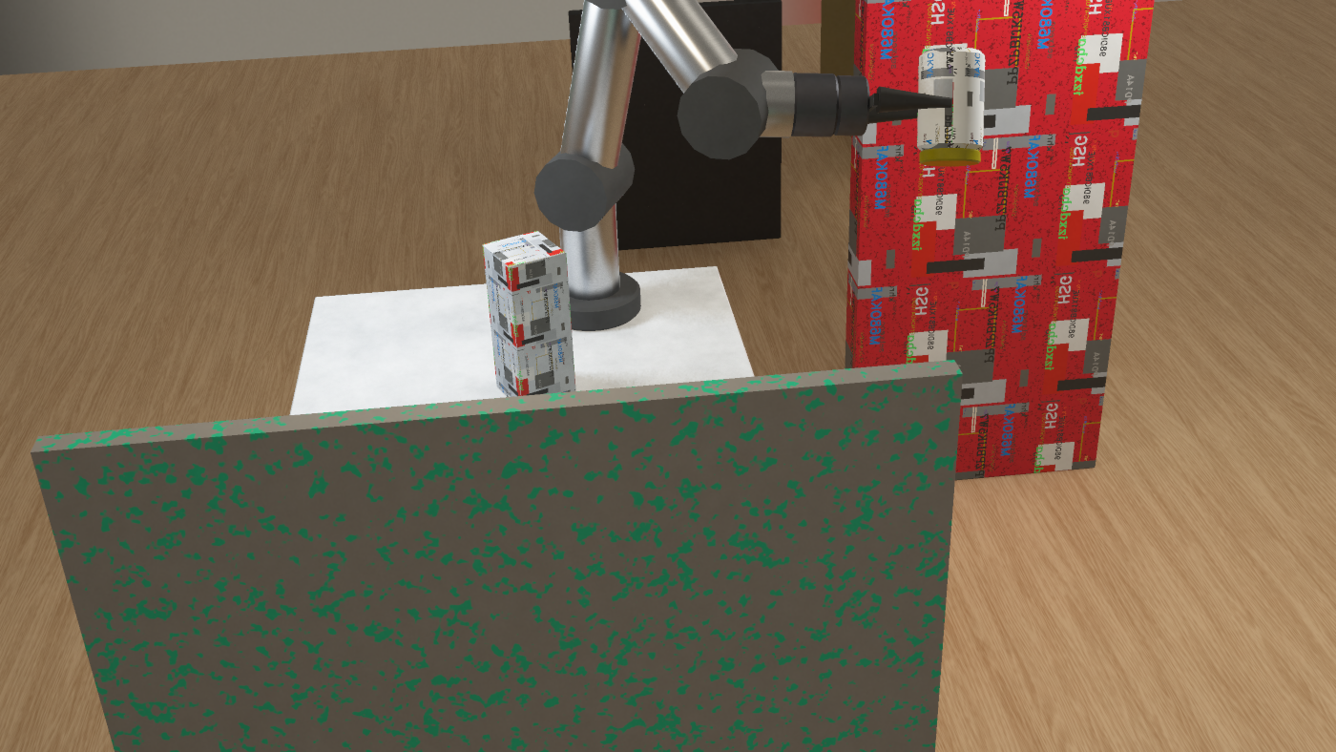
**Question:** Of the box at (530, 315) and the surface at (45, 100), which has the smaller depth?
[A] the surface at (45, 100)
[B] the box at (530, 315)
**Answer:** [B] the box at (530, 315)

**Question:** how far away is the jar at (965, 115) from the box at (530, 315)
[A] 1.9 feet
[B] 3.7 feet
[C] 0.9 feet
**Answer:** [A] 1.9 feet

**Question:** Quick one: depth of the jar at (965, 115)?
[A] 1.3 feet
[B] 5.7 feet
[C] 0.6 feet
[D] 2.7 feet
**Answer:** [B] 5.7 feet

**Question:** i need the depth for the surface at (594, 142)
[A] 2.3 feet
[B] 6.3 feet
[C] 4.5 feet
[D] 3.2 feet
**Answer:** [B] 6.3 feet

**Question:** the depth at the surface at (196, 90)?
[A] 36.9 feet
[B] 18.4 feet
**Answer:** [B] 18.4 feet

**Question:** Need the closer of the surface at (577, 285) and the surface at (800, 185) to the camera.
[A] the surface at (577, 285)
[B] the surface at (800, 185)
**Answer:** [A] the surface at (577, 285)

